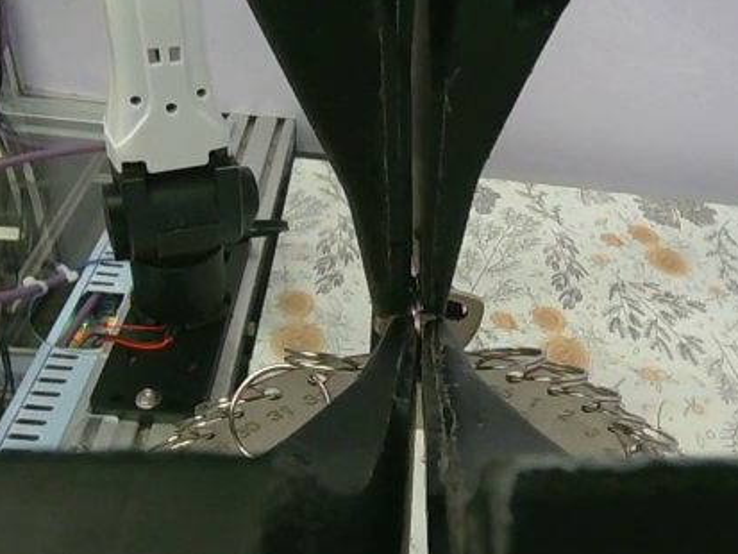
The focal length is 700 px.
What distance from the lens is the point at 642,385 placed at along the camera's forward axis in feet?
1.68

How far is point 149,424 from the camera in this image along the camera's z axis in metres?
0.46

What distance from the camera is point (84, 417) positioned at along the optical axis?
453 mm

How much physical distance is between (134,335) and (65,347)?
4.5 cm

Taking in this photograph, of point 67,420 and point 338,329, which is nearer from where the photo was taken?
point 67,420

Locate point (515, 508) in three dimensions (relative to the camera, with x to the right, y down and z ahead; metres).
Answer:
(0.007, 0.011, 0.033)

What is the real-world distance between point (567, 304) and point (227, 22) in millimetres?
429

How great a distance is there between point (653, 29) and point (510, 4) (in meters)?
0.68

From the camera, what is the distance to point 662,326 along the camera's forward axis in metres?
0.56

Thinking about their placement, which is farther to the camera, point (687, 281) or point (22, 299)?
point (687, 281)

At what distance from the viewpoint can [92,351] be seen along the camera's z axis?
0.49 metres

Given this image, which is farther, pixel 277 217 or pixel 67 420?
pixel 277 217

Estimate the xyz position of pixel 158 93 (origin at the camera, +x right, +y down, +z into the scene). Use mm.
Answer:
(-112, -99, 380)

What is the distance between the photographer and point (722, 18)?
65.9 cm

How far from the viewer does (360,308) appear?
1.805 ft

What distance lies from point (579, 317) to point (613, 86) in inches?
11.43

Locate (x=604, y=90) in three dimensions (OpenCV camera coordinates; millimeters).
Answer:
(250, -198, 716)

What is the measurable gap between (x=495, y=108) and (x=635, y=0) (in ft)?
2.13

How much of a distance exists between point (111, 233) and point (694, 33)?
58.1 cm

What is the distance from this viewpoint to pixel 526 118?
74.3 centimetres

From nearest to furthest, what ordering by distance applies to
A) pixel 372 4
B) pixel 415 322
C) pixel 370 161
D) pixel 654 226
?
1. pixel 372 4
2. pixel 370 161
3. pixel 415 322
4. pixel 654 226

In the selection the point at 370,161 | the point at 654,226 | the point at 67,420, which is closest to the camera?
the point at 370,161

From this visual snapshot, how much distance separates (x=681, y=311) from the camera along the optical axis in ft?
1.91
